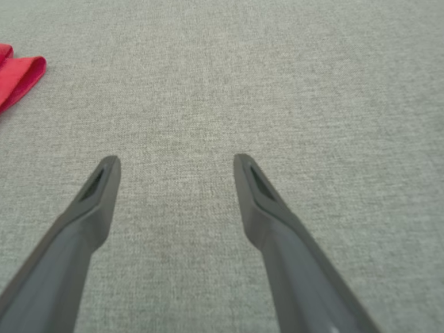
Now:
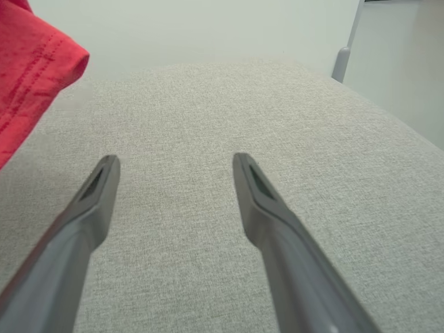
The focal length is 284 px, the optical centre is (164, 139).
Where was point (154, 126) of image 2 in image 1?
[287, 32]
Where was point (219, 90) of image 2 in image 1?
out of view
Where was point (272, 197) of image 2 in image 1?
on the gripper
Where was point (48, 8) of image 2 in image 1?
out of view
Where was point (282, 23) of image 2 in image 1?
out of view
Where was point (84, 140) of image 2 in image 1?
[175, 54]
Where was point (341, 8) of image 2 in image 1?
out of view
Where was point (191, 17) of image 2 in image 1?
out of view
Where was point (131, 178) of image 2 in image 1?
[267, 122]
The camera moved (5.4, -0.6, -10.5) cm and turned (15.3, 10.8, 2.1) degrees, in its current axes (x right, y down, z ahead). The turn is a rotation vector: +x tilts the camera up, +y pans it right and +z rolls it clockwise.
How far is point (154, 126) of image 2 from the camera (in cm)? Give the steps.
Match in image 1: (287, 32)
Lens distortion: small
With the camera's turn undone = (287, 32) rotated by (-15.3, -10.8, -2.1) degrees = (220, 113)
Disparity in x = 220 − 154 = 66 px
Pixels from centre = 220 − 164 = 56 px
Depth = (focal length × move right − pixels from centre × move ahead) / disparity = (284 × 5.4 − 56 × (-10.5)) / 66 = (1533.6 − (-588)) / 66 = 2121.6 / 66 = 32.1 cm
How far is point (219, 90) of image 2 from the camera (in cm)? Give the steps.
Match in image 1: out of view, so can't triangulate
Depth by eye ≈ 39.1 cm
